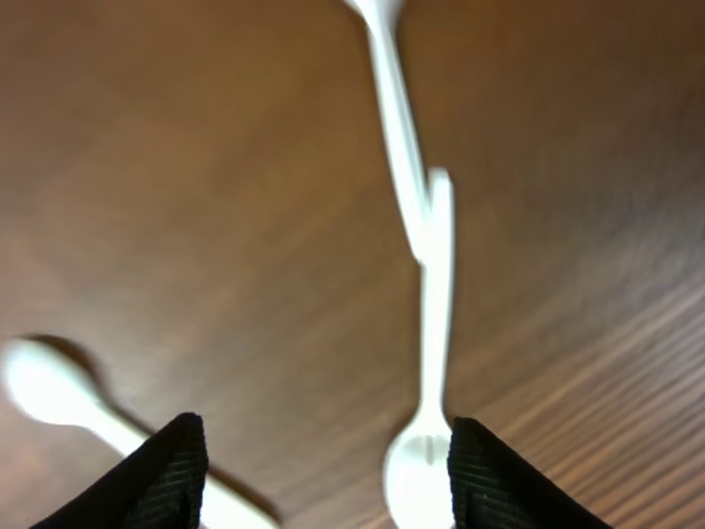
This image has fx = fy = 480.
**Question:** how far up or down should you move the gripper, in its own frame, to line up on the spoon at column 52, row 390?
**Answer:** 7.5 centimetres down

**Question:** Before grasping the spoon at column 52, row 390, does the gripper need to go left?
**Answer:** Yes

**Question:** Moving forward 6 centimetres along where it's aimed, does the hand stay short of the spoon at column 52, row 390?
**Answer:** Yes

